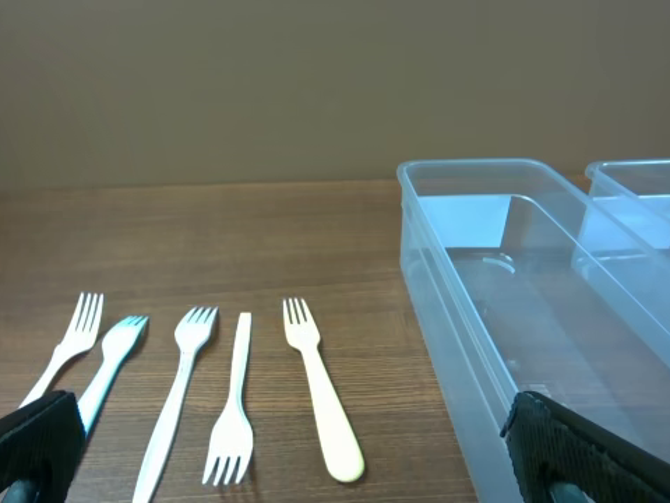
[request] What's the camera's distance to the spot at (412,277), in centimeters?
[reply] 38.6 centimeters
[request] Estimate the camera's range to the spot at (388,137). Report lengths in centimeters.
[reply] 60.5 centimeters
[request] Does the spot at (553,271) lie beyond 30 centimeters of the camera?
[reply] yes
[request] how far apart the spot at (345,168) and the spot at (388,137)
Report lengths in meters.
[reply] 0.070 meters
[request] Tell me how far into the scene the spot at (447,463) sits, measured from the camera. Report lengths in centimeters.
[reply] 27.1 centimeters
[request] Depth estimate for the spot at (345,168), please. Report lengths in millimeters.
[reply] 622 millimeters
